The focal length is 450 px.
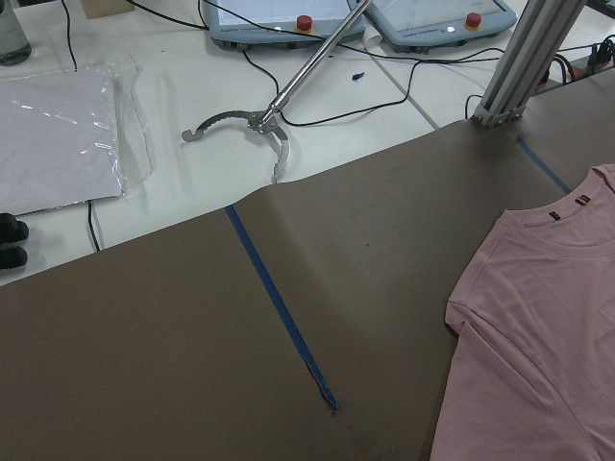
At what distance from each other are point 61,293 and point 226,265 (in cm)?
16.4

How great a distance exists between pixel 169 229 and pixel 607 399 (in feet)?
1.554

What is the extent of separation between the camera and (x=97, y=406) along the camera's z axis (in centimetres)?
39.1

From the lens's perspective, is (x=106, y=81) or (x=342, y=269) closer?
(x=342, y=269)

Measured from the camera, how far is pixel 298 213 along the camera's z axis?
520mm

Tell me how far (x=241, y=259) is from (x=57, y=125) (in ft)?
1.440

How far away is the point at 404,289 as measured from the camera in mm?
475

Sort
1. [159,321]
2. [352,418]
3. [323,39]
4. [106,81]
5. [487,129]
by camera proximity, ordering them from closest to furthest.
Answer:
[352,418] < [159,321] < [487,129] < [106,81] < [323,39]

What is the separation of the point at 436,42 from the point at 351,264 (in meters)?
0.593

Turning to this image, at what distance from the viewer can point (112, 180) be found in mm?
657

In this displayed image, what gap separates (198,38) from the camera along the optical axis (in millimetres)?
867

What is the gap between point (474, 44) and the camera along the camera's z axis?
0.915m

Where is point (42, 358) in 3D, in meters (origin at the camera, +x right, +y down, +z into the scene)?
(-0.244, 0.116, 0.410)

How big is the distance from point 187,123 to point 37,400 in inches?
18.86

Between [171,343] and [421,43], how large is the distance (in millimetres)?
730

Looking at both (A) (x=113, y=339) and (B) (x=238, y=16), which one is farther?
(B) (x=238, y=16)

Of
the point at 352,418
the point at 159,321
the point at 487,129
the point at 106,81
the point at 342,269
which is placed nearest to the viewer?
the point at 352,418

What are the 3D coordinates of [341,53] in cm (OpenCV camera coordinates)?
(6.5, -35.0, 87.0)

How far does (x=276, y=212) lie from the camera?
517mm

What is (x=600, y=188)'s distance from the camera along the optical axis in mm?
573

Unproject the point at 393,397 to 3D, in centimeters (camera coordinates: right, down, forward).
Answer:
(7.9, 15.1, 41.2)

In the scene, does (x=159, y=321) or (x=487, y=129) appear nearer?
(x=159, y=321)

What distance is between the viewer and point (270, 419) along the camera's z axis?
39.5 centimetres
